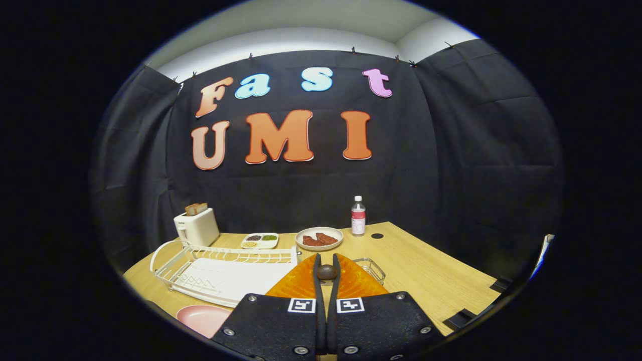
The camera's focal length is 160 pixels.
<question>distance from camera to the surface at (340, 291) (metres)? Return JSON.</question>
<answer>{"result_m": 0.082}</answer>
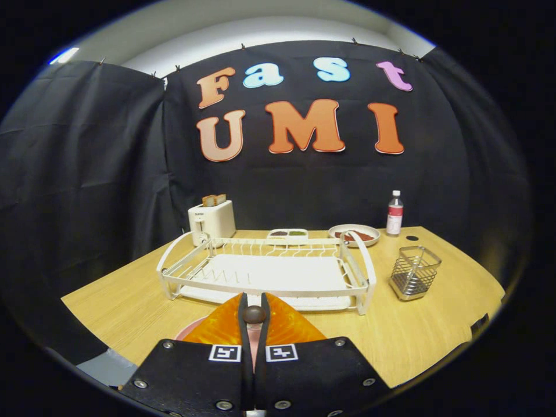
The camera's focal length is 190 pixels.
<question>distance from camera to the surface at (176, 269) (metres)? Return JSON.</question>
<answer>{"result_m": 0.324}</answer>
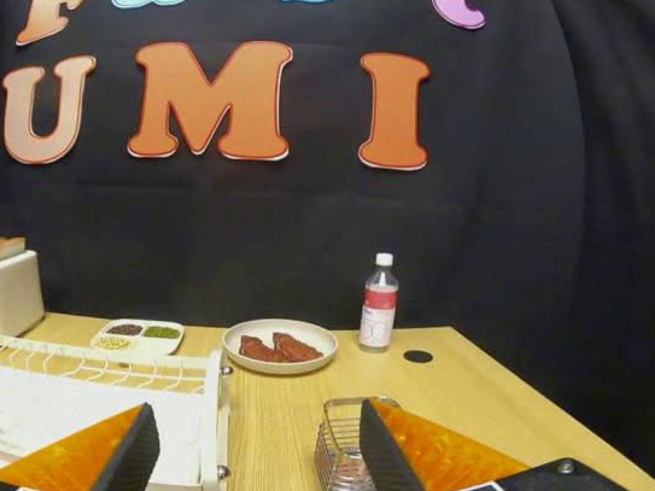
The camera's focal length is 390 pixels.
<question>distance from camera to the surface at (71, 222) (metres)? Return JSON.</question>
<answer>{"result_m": 0.747}</answer>
